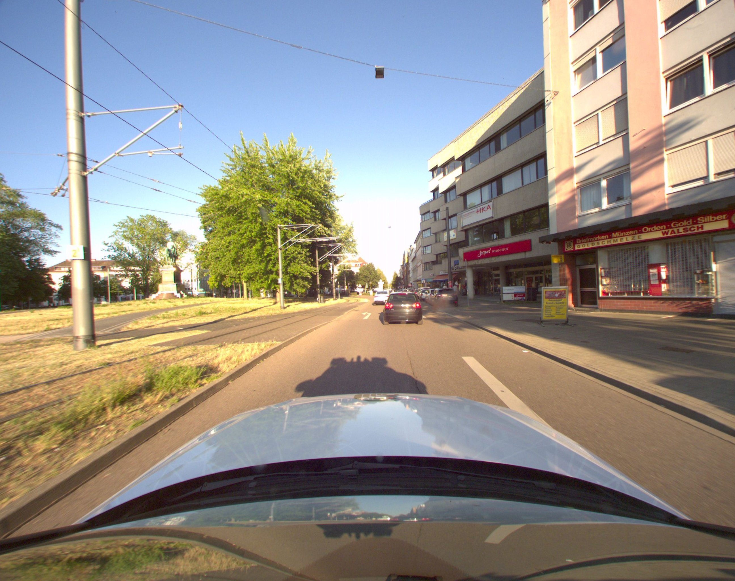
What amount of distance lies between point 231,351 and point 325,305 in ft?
75.9

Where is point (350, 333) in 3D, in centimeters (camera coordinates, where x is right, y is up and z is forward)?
(-83, -163, 1027)

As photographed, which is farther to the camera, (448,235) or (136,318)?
(448,235)

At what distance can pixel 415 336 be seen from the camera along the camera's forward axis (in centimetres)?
917

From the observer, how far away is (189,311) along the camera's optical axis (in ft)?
74.0

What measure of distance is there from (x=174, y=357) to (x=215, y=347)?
106cm

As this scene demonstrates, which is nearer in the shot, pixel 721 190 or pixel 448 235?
pixel 721 190

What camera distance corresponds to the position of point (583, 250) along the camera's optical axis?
13263 millimetres

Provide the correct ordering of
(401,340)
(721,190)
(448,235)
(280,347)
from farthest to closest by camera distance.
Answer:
(448,235) > (721,190) > (401,340) > (280,347)

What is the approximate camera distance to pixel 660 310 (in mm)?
10796

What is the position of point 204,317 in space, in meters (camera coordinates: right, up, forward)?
(-11.06, -1.86, 18.10)

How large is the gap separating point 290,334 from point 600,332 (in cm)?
983

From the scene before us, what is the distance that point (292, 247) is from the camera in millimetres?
26553

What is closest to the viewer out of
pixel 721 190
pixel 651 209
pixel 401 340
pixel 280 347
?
pixel 280 347

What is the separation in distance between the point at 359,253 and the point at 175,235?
5230 centimetres

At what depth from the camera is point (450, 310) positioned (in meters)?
19.2

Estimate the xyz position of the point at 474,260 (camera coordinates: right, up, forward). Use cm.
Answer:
(1043, 289, 2823)

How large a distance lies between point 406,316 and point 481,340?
3.81 m

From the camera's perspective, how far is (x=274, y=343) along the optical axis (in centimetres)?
781

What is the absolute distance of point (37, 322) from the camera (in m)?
18.2

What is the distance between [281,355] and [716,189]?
49.4 ft

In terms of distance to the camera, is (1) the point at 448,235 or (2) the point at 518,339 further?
(1) the point at 448,235

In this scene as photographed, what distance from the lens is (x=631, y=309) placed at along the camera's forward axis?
1167 cm
